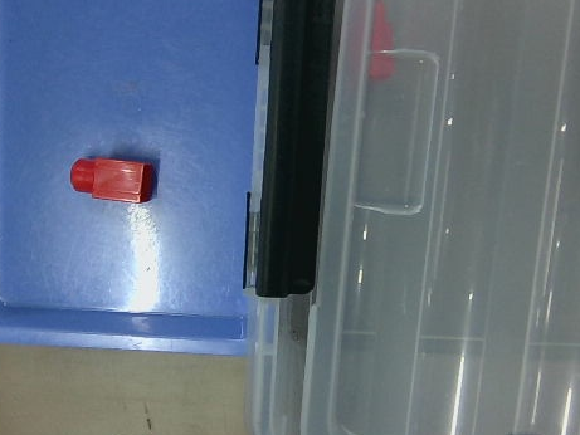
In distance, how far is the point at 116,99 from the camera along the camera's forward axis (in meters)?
0.470

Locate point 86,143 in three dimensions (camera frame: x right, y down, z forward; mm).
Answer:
(-165, -60, 473)

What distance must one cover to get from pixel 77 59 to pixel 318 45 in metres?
0.246

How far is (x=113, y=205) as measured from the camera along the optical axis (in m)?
0.478

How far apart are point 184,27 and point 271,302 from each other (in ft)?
0.852

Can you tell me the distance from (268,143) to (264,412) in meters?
0.148

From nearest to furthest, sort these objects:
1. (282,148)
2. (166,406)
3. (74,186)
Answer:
(282,148) < (74,186) < (166,406)

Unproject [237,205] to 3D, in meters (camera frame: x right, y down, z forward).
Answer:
(-0.044, -0.010, 0.481)

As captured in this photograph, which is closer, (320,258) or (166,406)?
(320,258)

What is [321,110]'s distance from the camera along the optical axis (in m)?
0.313

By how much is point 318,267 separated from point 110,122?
9.67 inches

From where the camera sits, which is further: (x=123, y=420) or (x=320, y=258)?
(x=123, y=420)

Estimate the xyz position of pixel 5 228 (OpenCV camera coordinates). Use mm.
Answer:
(-234, 9, 477)

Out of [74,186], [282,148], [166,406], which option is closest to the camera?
[282,148]

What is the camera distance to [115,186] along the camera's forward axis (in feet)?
1.478

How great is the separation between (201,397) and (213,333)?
6.6 centimetres

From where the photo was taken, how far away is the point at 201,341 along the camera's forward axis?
46.7 cm

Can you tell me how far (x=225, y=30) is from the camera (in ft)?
1.532

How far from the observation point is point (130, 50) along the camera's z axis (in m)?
0.467

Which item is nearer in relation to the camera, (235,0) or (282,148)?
(282,148)

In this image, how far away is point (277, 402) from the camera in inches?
12.73

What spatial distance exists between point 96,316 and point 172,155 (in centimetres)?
14.8

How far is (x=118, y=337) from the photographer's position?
1.526ft
